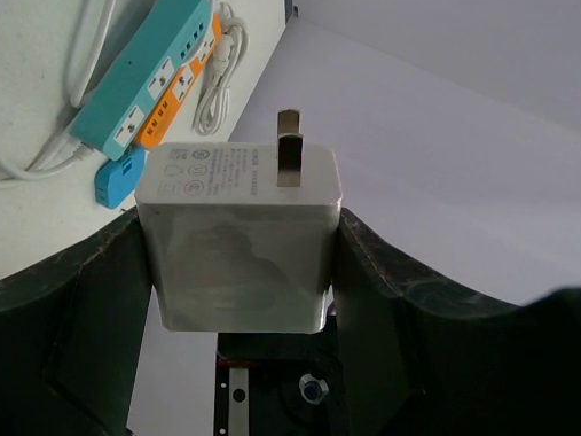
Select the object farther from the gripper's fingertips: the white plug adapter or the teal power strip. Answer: the teal power strip
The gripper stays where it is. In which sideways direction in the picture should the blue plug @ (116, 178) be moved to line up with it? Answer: right
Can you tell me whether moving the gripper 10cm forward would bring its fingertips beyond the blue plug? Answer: no
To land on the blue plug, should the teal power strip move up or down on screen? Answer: down
